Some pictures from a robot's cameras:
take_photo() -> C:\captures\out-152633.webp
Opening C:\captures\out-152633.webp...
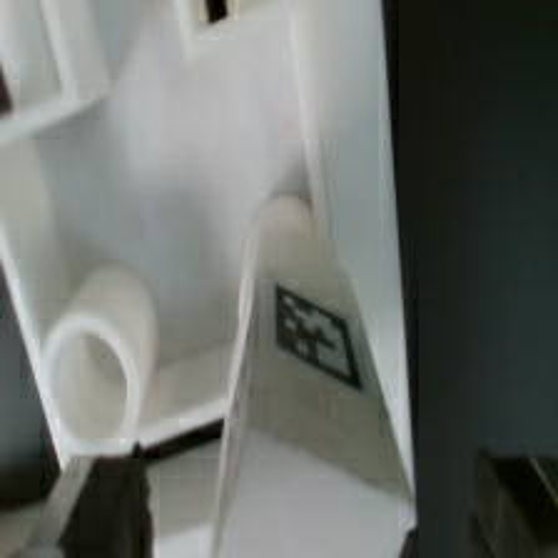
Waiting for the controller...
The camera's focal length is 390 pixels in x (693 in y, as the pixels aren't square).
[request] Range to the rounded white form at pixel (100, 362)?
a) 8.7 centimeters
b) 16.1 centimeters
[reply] b) 16.1 centimeters
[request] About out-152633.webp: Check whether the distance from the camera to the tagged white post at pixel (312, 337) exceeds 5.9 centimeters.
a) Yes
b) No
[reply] a) Yes
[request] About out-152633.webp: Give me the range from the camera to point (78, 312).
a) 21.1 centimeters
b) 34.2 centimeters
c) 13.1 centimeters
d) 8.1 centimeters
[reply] c) 13.1 centimeters
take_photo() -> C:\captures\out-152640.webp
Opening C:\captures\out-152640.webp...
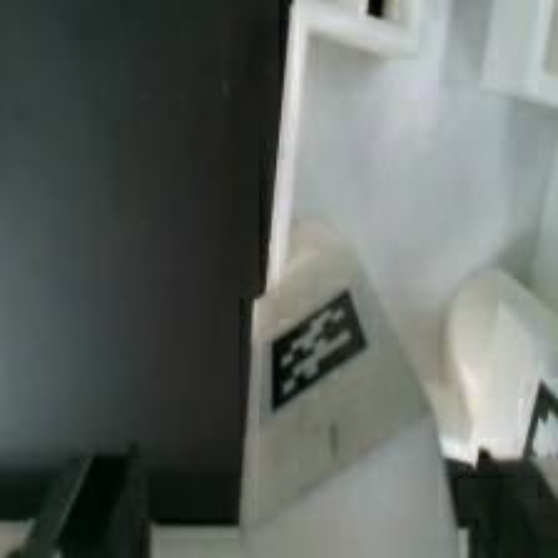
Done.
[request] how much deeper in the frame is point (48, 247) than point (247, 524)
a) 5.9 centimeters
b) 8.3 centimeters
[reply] b) 8.3 centimeters
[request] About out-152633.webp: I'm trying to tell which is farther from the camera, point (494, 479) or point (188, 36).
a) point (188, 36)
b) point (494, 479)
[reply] a) point (188, 36)
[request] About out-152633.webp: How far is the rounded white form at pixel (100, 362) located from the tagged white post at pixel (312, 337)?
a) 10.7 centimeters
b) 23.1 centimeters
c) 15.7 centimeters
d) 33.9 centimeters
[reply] a) 10.7 centimeters
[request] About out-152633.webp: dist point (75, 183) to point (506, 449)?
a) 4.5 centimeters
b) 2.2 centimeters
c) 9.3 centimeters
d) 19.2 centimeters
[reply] d) 19.2 centimeters
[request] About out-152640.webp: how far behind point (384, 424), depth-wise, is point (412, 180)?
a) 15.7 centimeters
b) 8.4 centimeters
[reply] b) 8.4 centimeters
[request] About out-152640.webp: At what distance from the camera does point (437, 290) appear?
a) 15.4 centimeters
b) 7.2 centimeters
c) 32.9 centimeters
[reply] a) 15.4 centimeters
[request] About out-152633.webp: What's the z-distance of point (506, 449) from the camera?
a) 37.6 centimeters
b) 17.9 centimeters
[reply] b) 17.9 centimeters
